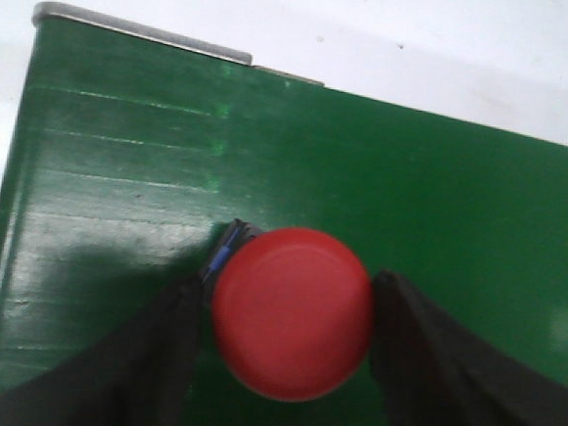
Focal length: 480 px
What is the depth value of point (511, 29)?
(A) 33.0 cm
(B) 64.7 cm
A
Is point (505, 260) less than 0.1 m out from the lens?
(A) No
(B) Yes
A
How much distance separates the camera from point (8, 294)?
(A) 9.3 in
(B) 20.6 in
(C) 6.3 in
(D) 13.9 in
C
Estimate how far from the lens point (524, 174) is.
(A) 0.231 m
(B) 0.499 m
A
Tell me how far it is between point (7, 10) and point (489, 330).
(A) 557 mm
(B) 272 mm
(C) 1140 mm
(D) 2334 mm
B
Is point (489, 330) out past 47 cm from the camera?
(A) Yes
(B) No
B
